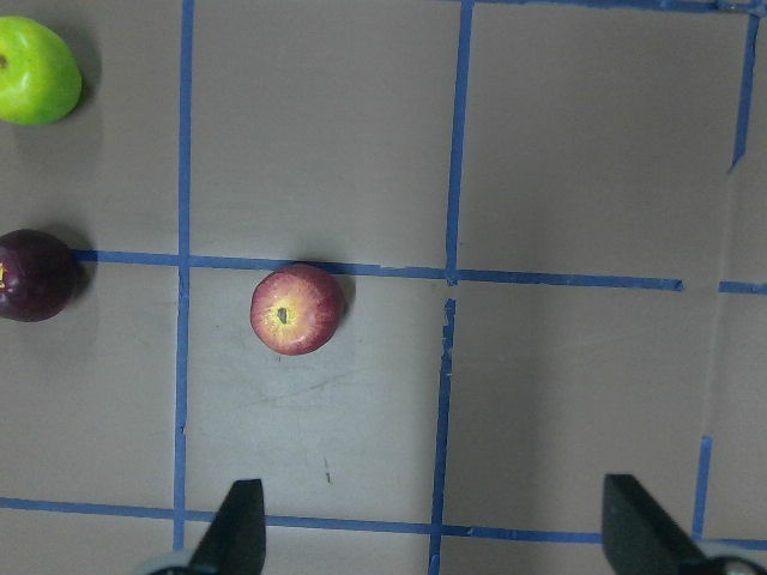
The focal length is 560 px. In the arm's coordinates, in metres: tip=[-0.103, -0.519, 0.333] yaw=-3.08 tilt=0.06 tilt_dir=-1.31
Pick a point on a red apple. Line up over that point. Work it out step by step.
Red apple: pixel (38, 268)
Spot straight below the gripper: (408, 332)
Error right in the picture ≈ -0.298 m
Error up in the picture ≈ 0.064 m
Picture right, in the arm's axes = (cos(yaw), sin(yaw)) = (cos(-3.08), sin(-3.08)) = (-0.998, -0.062)
Picture up, in the arm's axes = (-sin(yaw), cos(yaw)) = (0.062, -0.998)
Move = error right × picture right + error up × picture up = -0.298 × (-0.998, -0.062) + 0.064 × (0.062, -0.998) = (0.301, -0.045) m
Target = tip + move = (-0.103, -0.519) + (0.301, -0.045) = (0.198, -0.564) m
Distance to move = √(0.301² + (-0.045)²) = 0.304 m
Lined up to begin with (within 0.02 m)? 0.304 ≥ 0.02, so no
